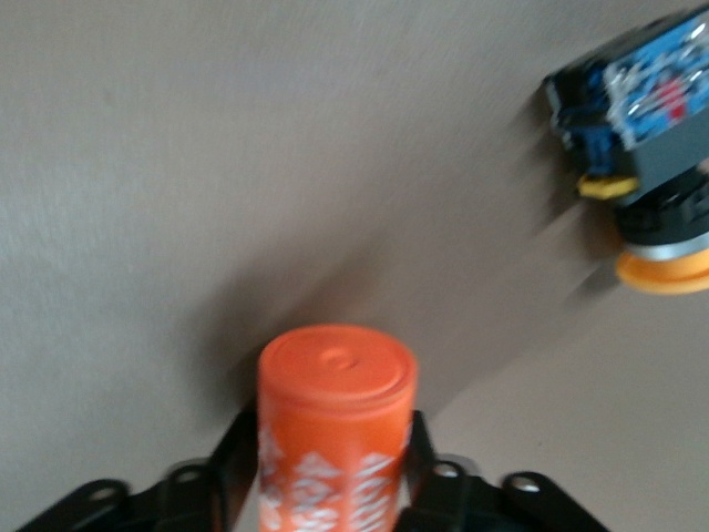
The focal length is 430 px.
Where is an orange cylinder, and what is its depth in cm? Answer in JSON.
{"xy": [336, 382], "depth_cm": 11.6}
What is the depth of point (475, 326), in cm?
15.5
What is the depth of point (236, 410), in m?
0.146
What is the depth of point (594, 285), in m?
0.160
